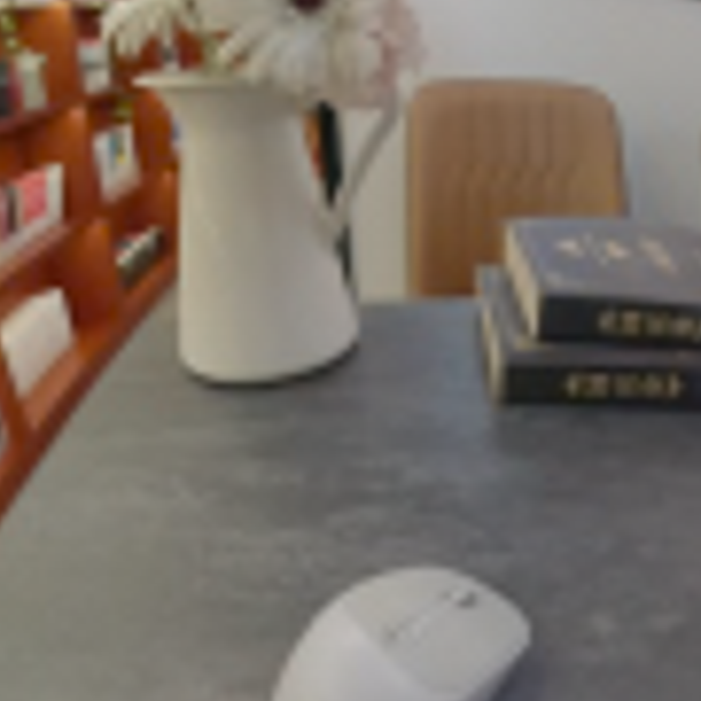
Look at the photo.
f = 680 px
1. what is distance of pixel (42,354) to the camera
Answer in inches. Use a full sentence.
Pixel (42,354) sits 83.2 inches from the camera.
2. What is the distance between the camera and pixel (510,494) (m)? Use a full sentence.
Looking through the camera, pixel (510,494) is about 0.330 meters away.
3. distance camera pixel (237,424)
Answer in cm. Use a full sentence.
Seen from the camera, pixel (237,424) lies at a depth of 41.3 centimeters.
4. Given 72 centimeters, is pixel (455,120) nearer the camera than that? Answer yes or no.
No.
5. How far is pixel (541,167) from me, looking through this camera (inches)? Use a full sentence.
From the lens, pixel (541,167) is about 49.1 inches away.
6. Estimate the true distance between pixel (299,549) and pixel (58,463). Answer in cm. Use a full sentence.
The distance from pixel (299,549) to pixel (58,463) is 18.3 centimeters.
